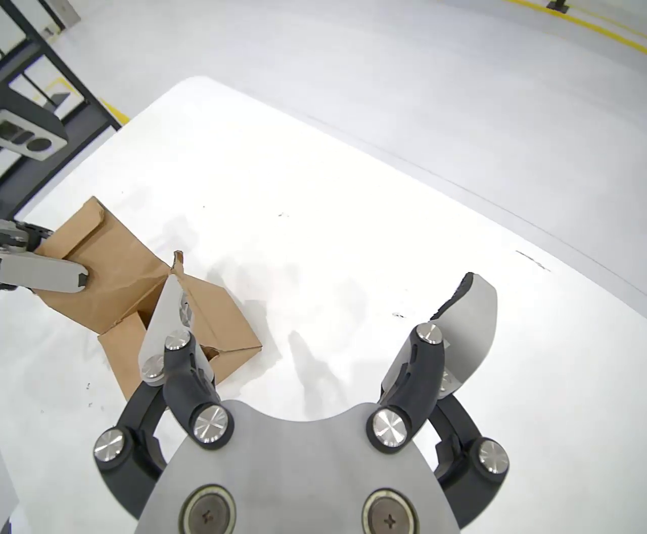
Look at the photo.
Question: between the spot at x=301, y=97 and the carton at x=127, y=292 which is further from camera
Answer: spot at x=301, y=97

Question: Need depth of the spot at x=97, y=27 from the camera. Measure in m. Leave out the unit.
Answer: 2.313

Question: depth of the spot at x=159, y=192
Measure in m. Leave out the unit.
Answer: 0.354

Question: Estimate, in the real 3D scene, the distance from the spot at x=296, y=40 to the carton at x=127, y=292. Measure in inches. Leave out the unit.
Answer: 79.3

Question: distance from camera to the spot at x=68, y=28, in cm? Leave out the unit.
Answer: 256.4

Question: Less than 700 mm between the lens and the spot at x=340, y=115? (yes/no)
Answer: No.

